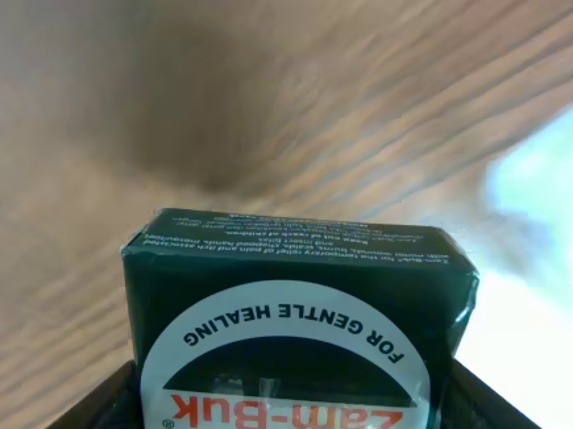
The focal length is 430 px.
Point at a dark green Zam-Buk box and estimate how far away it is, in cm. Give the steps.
Position in the image: (299, 315)
Opposite edges: (134, 332), (452, 355)
Apparent size = sqrt((452 - 134)^2 + (355 - 332)^2) = 319 px
Physical size ≈ 5.6 cm
Depth = focal length * physical size / apparent size = 430 * 5.6 / 319 = 7.5 cm
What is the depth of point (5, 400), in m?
0.250
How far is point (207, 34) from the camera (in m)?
0.206
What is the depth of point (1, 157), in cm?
22.9
